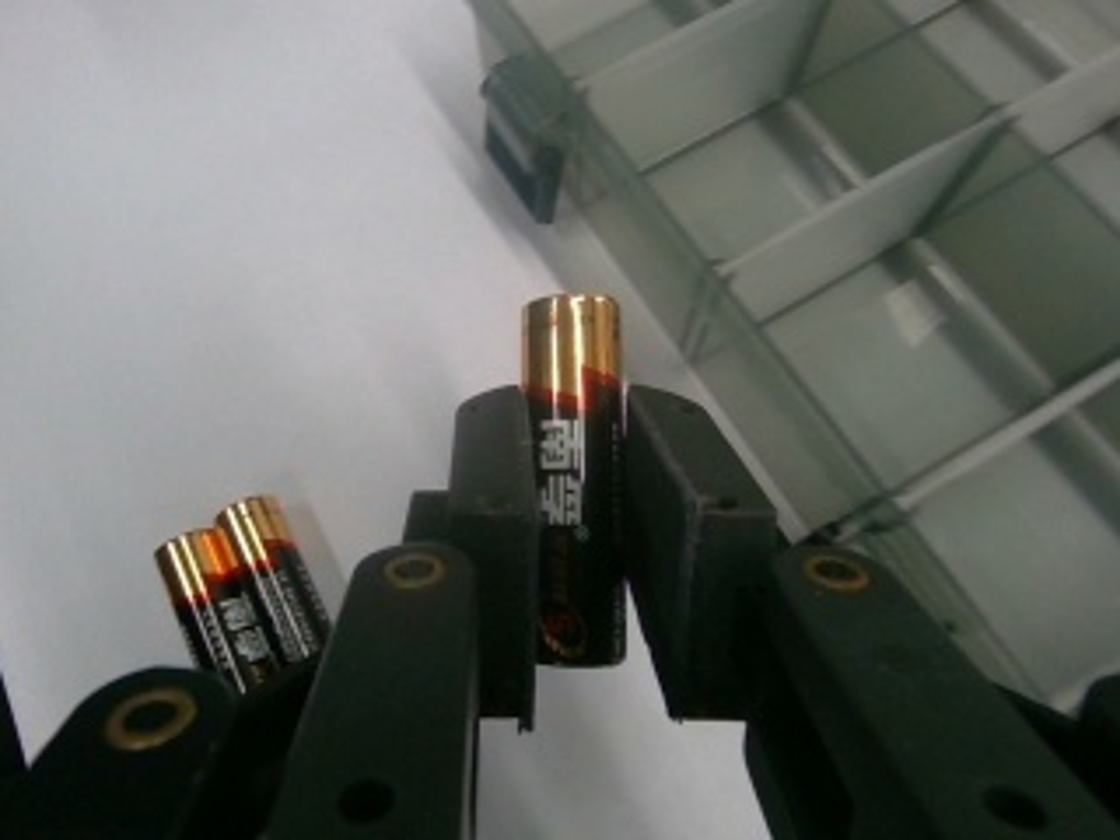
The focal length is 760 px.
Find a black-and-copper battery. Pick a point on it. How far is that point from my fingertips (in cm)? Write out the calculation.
Where the fingertips would meet: at (562, 463), depth ≈ 11.2 cm
Black-and-copper battery: at (572, 344), depth ≈ 9.1 cm
Ahead = object depth − fingertip depth = 9.1 − 11.2 = -2.1 cm
Right of the fingertips ≈ -0.1 cm
Down from the fingertips ≈ -1.5 cm
Distance = √(ahead² + right² + down²) = √((-2.1)² + (-0.1)² + (-1.5)²) = 2.6 cm
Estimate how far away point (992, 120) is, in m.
0.138
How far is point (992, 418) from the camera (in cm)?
16.4
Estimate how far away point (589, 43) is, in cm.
20.2
